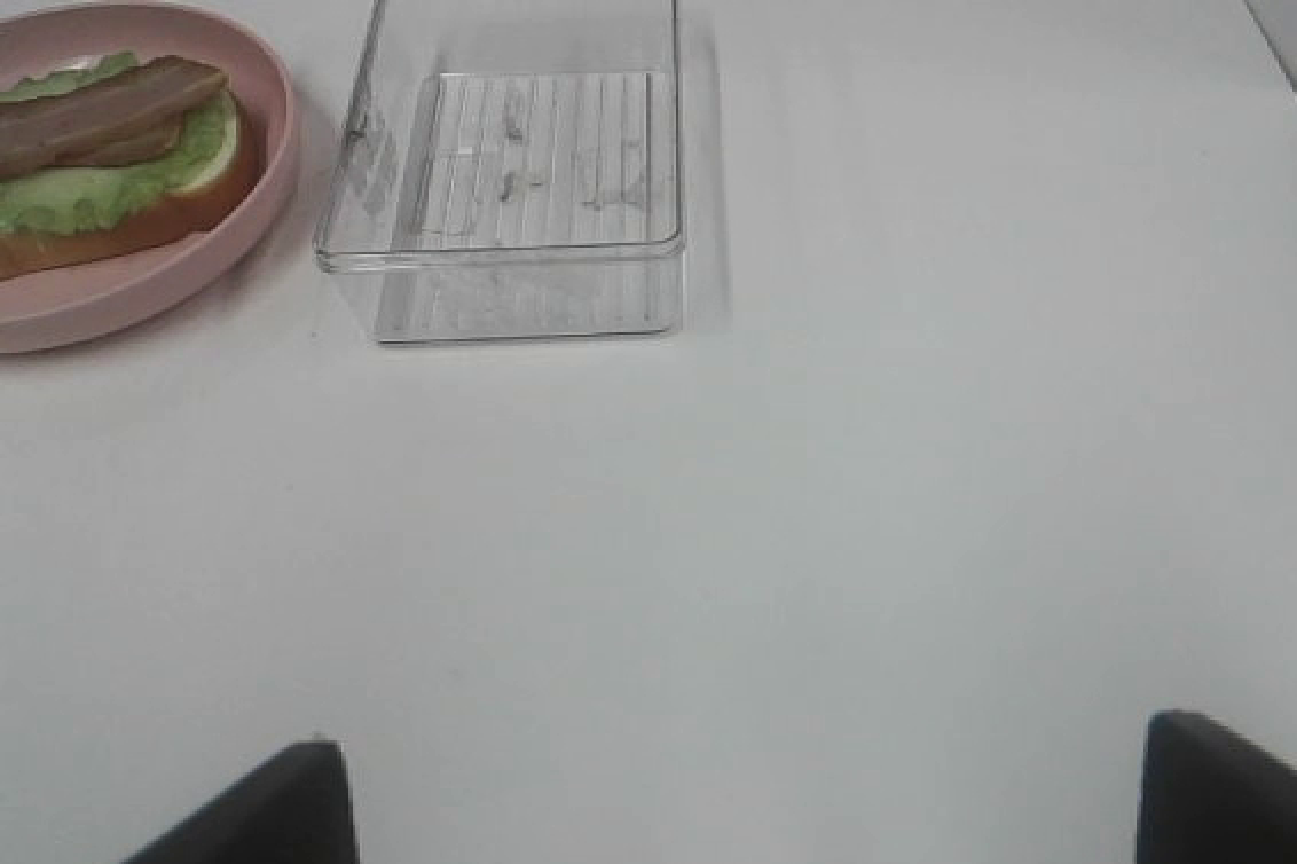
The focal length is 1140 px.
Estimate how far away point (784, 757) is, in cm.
34.5
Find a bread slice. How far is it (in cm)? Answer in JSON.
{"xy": [195, 207], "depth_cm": 46.9}
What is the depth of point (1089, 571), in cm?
37.9
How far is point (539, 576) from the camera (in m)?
0.384
